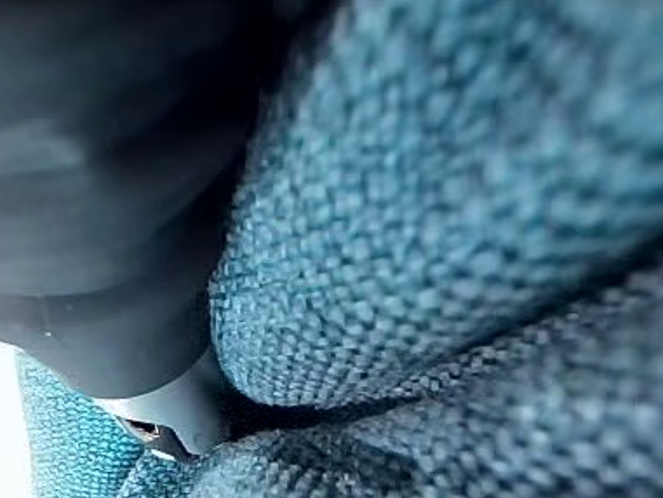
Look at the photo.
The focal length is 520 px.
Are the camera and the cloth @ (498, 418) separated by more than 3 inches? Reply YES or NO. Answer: NO
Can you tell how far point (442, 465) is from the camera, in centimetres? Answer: 5.2 centimetres
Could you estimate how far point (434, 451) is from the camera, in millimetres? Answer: 53 millimetres
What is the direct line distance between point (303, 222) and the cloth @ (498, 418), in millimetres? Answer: 26 millimetres
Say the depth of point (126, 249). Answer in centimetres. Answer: 5.4 centimetres
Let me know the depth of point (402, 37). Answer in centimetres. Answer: 4.4 centimetres
